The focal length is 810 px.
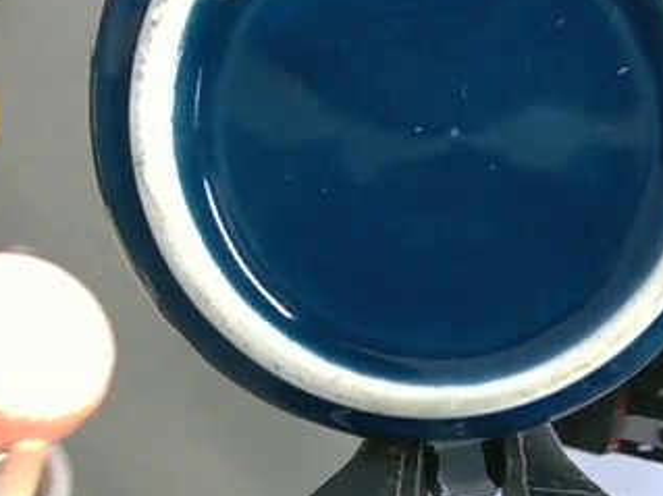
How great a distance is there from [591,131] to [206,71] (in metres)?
0.04

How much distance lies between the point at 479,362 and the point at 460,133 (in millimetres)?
29

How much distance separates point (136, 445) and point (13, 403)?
0.561 ft

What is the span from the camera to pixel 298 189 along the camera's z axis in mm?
97

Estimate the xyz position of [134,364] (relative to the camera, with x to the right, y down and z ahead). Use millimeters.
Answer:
(-122, 74, 529)

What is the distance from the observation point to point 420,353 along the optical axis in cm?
10.1

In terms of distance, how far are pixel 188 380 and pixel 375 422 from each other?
0.47m

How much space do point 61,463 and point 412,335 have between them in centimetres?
38.8

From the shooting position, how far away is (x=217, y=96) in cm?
9.5

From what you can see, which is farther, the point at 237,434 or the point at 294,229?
the point at 237,434

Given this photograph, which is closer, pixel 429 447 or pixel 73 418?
pixel 429 447

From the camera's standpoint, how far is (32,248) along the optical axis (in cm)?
51.3

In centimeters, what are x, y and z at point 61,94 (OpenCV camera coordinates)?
(-18.5, -10.6, 60.8)

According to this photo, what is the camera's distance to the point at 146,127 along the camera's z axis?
92 millimetres

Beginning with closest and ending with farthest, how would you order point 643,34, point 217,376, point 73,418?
1. point 643,34
2. point 73,418
3. point 217,376

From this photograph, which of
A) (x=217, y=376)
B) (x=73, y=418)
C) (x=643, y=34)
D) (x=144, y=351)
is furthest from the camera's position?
(x=217, y=376)

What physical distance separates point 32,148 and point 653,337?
0.52 meters

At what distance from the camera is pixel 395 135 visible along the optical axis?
9.4cm

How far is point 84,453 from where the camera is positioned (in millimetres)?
465

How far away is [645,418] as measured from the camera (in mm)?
271

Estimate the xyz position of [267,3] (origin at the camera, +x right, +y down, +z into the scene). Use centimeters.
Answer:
(-0.7, -2.6, 9.2)

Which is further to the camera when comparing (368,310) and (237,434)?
(237,434)

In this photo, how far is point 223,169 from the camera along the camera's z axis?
0.10 m
